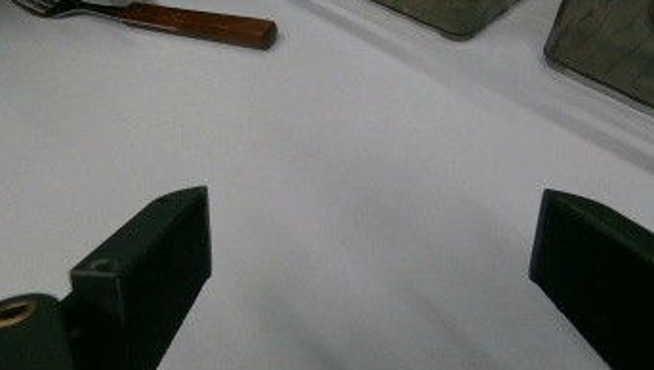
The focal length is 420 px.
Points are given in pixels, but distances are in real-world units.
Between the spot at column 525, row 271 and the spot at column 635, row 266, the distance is 7 cm.
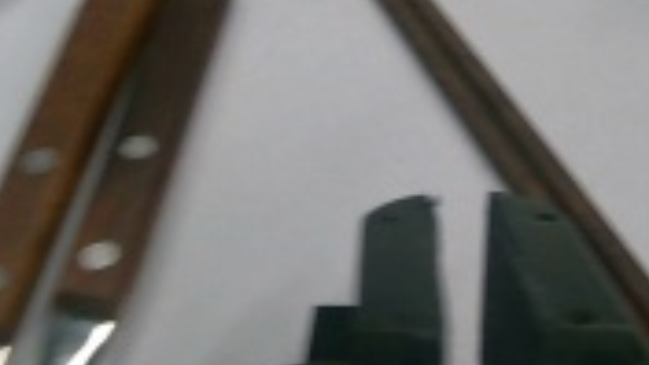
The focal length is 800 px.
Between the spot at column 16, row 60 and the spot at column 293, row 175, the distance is 7 cm.
